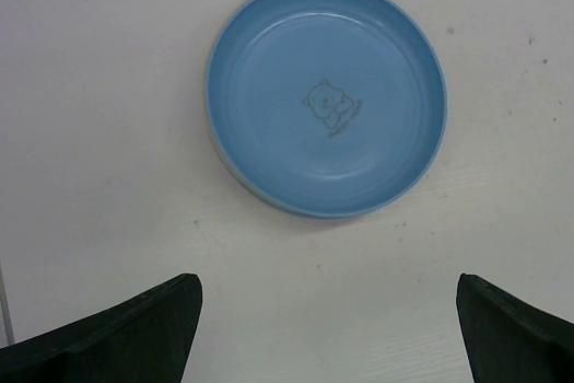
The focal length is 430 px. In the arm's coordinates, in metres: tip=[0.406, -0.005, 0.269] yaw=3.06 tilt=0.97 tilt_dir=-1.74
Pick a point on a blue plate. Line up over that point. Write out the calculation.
Blue plate: pixel (327, 95)
Where the gripper would land: (306, 276)
Error right in the image ≈ 0.019 m
Error up in the image ≈ 0.164 m
Image right, in the arm's axes = (cos(yaw), sin(yaw)) = (cos(3.06), sin(3.06)) = (-0.997, 0.082)
Image up, in the arm's axes = (-sin(yaw), cos(yaw)) = (-0.082, -0.997)
Move = error right × image right + error up × image up = 0.019 × (-0.997, 0.082) + 0.164 × (-0.082, -0.997) = (-0.032, -0.162) m
Target = tip + move = (0.406, -0.005) + (-0.032, -0.162) = (0.374, -0.167) m
Distance to move = √((-0.032)² + (-0.162)²) = 0.165 m
Lined up to begin with (within 0.02 m)? 0.165 ≥ 0.02, so no
